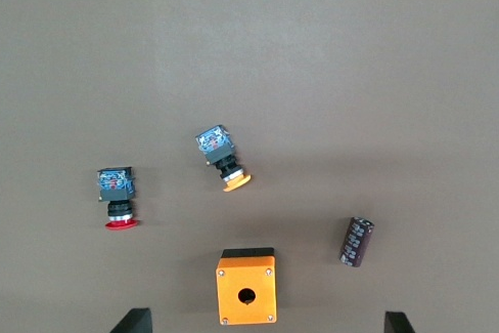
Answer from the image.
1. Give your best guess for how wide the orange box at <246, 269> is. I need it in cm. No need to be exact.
Roughly 7 centimetres.
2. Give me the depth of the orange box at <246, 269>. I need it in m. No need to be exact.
It's roughly 0.49 metres from the lens.
